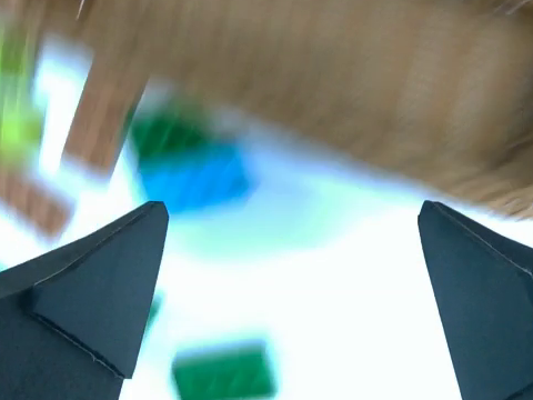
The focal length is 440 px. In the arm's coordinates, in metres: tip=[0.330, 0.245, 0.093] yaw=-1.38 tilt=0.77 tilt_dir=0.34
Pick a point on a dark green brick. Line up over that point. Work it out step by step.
Dark green brick: pixel (237, 376)
Spot straight below the gripper: (320, 168)
Error right in the image ≈ -0.053 m
Error up in the image ≈ -0.133 m
Image right, in the arm's axes = (cos(yaw), sin(yaw)) = (cos(-1.38), sin(-1.38)) = (0.190, -0.982)
Image up, in the arm's axes = (-sin(yaw), cos(yaw)) = (0.982, 0.190)
Move = error right · image right + error up · image up = -0.053 · (0.190, -0.982) + (-0.133) · (0.982, 0.190) = (-0.141, 0.027) m
Target = tip + move = (0.330, 0.245) + (-0.141, 0.027) = (0.189, 0.272) m
Length of the move = √((-0.141)² + 0.027²) = 0.144 m
Already lined up (within 0.02 m)? 0.144 ≥ 0.02, so no
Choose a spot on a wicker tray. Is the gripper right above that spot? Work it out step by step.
Wicker tray: pixel (443, 29)
Spot straight below the gripper: (320, 168)
Error right in the image ≈ 0.067 m
Error up in the image ≈ 0.078 m
Image right, in the arm's axes = (cos(yaw), sin(yaw)) = (cos(-1.38), sin(-1.38)) = (0.190, -0.982)
Image up, in the arm's axes = (-sin(yaw), cos(yaw)) = (0.982, 0.190)
Move = error right · image right + error up · image up = 0.067 · (0.190, -0.982) + 0.078 · (0.982, 0.190) = (0.089, -0.051) m
Target = tip + move = (0.330, 0.245) + (0.089, -0.051) = (0.419, 0.194) m
Length of the move = √(0.089² + (-0.051)²) = 0.103 m
Lined up (within 0.02 m)? 0.103 ≥ 0.02, so no
